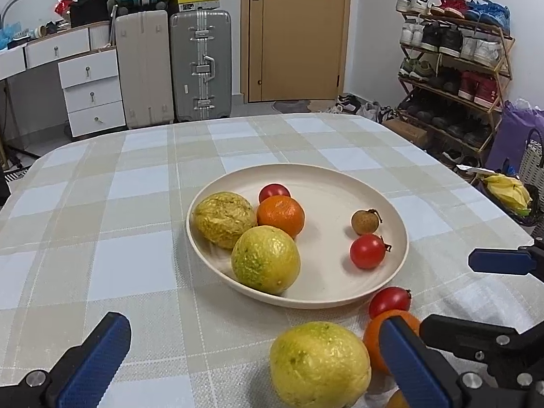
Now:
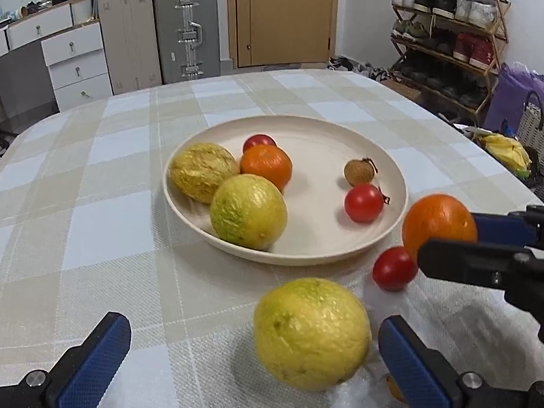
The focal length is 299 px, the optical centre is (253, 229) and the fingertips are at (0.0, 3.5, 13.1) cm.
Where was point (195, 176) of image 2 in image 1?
[218, 224]
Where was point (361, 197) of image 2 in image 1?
[365, 246]
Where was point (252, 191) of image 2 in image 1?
[272, 242]
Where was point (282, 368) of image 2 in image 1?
[295, 396]
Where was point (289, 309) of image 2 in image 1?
[303, 347]
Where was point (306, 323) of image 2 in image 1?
[317, 360]
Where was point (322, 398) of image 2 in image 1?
out of view
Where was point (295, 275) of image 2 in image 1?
[305, 318]
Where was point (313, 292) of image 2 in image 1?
[323, 334]
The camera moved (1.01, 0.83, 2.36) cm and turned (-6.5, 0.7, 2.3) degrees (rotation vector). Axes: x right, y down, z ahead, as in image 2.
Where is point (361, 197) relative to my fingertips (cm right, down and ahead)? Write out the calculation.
In image 1: (365, 246)
Lens distortion: too large to triangulate
Depth by eye ≈ 20.6 cm
Right of the camera ≈ 7.8 cm
Down from the camera ≈ -2.3 cm
From the fingertips = (right, down, depth) − fingertips = (7.8, -2.3, 20.6) − (0.0, 3.5, 13.1) = (7.8, -5.8, 7.5) cm
Between the fingers? no
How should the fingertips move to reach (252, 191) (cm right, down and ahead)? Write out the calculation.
In image 1: (272, 242)
Lens distortion: small
Without the rotation = (272, 242) rotated by (6.5, -0.7, -2.3) degrees = (268, 207)
Disparity in x = 268 − 252 = 16 px
Pixels from centre = 268 − 253 = 15 px
Depth = (focal length × move right − pixels from centre × move ahead) ÷ disparity = (299 × 1.01 − 15 × 2.36) ÷ 16 = (301.99 − 35.4) ÷ 16 = 266.59 ÷ 16 = 16.7 cm
Right of the camera = (x − centre x) × depth ÷ focal length = (252 − 253) × 16.7 ÷ 299 = -0.1 cm
Down from the camera = (y − centre y) × depth ÷ focal length = (191 − 229) × 16.7 ÷ 299 = -2.1 cm
From the fingertips = (right, down, depth) − fingertips = (-0.1, -2.1, 16.7) − (0.0, 3.5, 13.1) = (-0.1, -5.6, 3.6) cm
Between the fingers? no
